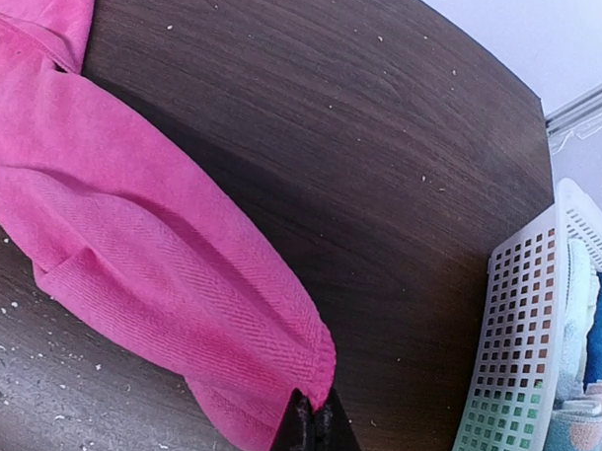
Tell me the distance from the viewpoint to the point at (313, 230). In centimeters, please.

24.0

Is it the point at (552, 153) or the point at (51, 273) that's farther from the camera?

point at (552, 153)

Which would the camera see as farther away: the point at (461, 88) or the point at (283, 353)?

point at (461, 88)

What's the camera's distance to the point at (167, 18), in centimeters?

24.3

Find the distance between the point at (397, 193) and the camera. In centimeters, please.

27.6

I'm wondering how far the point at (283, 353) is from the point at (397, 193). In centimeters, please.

19.9

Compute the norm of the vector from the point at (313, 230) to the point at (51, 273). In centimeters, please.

17.4

